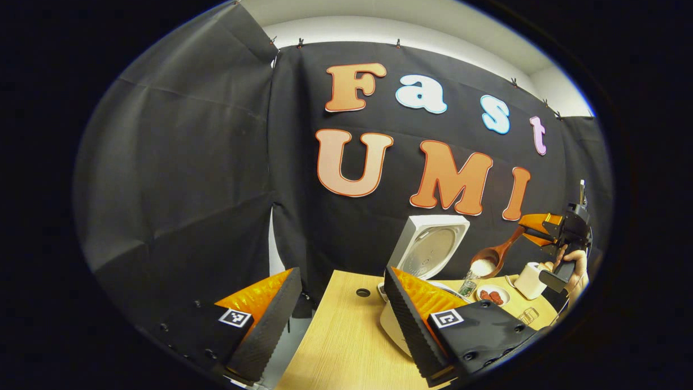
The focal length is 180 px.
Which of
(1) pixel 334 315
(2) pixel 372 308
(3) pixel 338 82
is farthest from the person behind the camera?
(3) pixel 338 82

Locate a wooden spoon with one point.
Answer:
(501,251)

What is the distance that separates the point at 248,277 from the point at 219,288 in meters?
0.214

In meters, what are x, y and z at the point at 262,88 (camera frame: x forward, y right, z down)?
(0.658, -0.394, -0.584)

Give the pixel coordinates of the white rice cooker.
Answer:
(395, 332)

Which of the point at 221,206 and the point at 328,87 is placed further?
the point at 328,87

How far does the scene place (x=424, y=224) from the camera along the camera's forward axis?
0.367 metres

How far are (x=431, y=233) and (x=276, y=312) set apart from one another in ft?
1.319

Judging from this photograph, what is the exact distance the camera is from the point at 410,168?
0.701 m

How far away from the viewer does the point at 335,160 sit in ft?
2.541

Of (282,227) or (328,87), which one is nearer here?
(328,87)

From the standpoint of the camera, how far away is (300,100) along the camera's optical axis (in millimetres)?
773

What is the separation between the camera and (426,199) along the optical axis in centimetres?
70.7

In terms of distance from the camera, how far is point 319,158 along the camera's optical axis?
2.605ft

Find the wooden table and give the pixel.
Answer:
[340, 347]

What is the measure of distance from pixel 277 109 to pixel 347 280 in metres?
0.976

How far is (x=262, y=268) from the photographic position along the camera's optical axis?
32.08 inches

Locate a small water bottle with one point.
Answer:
[467,285]

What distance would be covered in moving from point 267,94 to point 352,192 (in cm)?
69.9

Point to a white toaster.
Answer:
(530, 279)

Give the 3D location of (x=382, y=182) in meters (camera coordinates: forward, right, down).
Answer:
(0.740, 0.151, -0.057)

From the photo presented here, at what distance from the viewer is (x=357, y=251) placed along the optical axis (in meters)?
0.850
